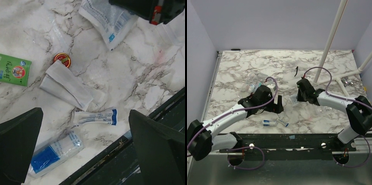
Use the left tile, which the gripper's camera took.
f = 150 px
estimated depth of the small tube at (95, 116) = 254 mm.
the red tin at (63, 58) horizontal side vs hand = Left.
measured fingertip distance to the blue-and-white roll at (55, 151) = 104 mm.
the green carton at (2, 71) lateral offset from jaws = Left by 100 mm.
